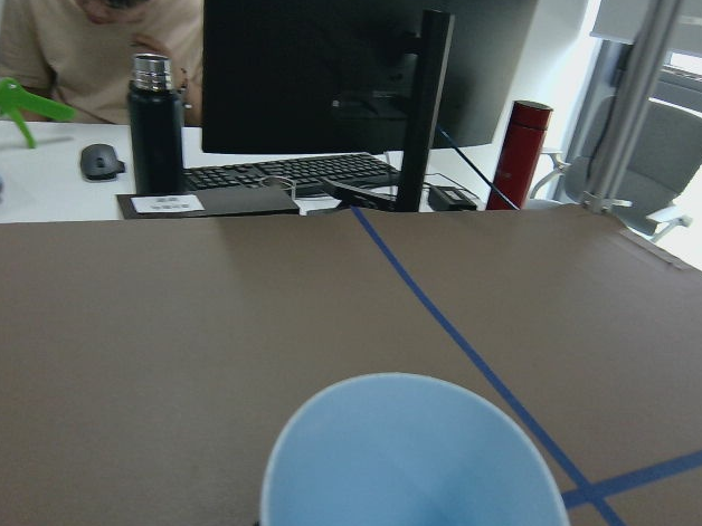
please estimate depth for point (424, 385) 186 mm
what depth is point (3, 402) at 320 mm
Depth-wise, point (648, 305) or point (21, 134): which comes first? Point (648, 305)
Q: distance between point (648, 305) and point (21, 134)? 1078 mm
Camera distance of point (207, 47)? 573 mm
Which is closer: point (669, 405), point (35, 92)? Point (669, 405)
